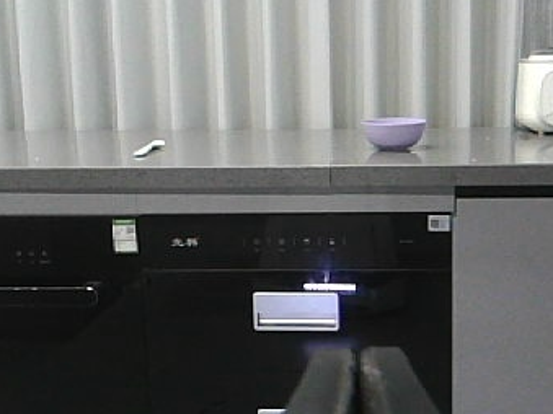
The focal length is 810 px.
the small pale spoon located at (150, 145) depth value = 1.7 m.
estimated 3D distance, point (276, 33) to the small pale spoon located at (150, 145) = 0.5 m.
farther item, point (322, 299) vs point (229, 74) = Point (229, 74).
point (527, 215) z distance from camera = 1.4 m.
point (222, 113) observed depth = 2.1 m.
